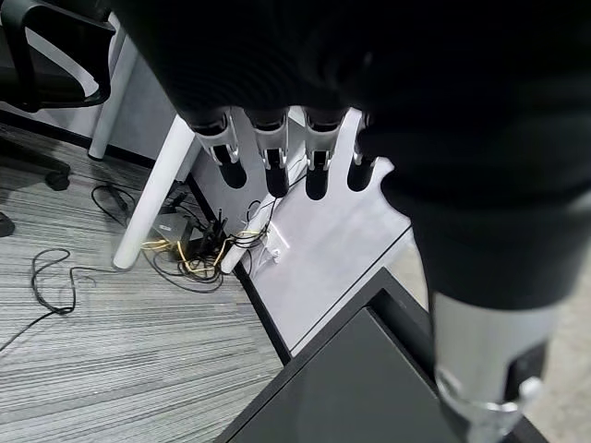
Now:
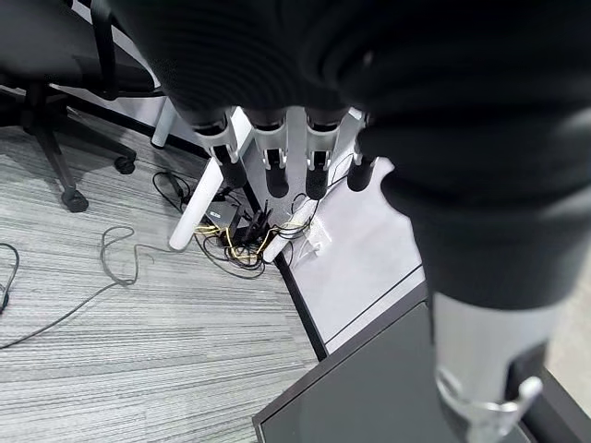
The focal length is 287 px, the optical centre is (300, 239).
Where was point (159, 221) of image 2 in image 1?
[100, 240]
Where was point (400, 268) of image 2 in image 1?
[357, 269]
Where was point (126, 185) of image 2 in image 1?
[59, 202]
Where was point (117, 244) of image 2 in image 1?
[51, 268]
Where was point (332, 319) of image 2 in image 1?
[295, 324]
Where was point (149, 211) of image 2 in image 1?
[88, 229]
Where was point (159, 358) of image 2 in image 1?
[107, 390]
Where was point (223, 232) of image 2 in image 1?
[174, 245]
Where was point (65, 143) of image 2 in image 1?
out of view
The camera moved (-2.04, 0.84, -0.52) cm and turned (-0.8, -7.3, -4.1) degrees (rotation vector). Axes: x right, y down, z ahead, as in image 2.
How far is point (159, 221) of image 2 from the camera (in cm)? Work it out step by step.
In image 1: (100, 240)
Lens distortion: small
Corrected for the turn = (100, 240) rotated by (0.8, 7.3, 4.1) degrees = (151, 224)
Parallax in x = 151 - 159 = -8 px, too small to triangulate
Depth by eye: about 98.0 cm
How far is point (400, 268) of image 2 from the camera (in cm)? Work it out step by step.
In image 1: (357, 269)
Lens distortion: small
Corrected for the turn = (357, 269) rotated by (0.8, 7.3, 4.1) degrees = (394, 271)
Parallax in x = 394 - 400 = -6 px, too small to triangulate
Depth by eye: about 83.2 cm
